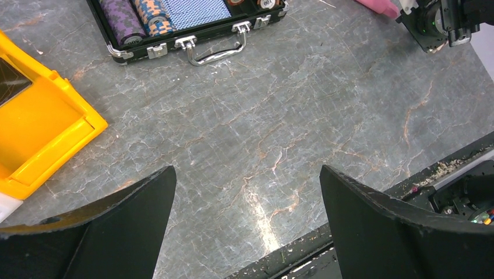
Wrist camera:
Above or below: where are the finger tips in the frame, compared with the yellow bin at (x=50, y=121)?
In the frame, the finger tips are below the yellow bin at (x=50, y=121).

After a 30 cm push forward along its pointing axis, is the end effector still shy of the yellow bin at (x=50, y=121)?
No.

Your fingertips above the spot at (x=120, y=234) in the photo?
Yes.

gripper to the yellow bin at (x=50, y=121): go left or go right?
That's left.

